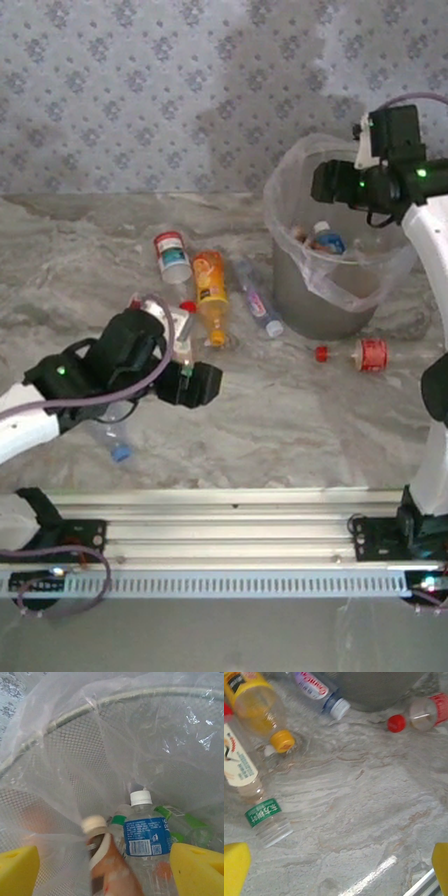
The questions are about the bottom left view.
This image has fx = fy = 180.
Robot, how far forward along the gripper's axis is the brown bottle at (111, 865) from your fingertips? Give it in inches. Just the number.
2.9
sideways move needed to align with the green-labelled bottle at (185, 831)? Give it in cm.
11.8 right
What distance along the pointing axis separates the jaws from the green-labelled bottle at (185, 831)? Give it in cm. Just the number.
13.4
